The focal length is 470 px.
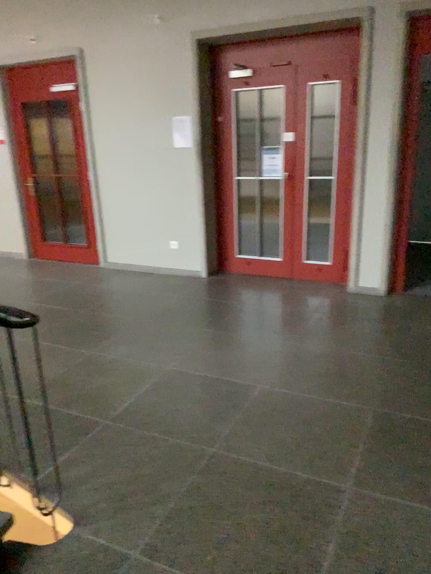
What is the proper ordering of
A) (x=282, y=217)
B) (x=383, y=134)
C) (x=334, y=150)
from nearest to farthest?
1. (x=383, y=134)
2. (x=334, y=150)
3. (x=282, y=217)

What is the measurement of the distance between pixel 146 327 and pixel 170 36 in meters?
2.89

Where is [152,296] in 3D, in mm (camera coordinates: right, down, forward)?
(-615, 152, 4711)

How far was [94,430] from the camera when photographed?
2.59 metres

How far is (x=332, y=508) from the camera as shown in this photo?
6.51 feet

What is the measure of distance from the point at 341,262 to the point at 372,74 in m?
1.76

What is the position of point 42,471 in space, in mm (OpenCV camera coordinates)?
(-838, 928, 2311)

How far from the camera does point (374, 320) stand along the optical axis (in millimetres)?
3934

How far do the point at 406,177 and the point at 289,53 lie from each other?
161cm

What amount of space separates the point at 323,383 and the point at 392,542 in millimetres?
1224

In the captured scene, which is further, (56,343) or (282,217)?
(282,217)

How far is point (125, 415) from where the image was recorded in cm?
273

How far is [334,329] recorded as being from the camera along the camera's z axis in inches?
149

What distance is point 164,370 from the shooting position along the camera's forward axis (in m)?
3.24

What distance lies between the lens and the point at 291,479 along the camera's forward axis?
216 cm

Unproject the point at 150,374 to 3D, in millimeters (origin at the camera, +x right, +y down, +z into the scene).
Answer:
(-431, 631, 3188)

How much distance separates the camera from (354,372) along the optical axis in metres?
3.10

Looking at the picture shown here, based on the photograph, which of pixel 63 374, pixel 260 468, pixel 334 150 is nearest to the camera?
pixel 260 468

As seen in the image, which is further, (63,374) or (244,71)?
(244,71)

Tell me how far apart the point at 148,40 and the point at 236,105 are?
1081 mm

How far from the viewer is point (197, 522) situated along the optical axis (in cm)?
195

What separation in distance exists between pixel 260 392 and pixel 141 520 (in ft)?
3.80

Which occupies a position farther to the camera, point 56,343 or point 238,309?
point 238,309
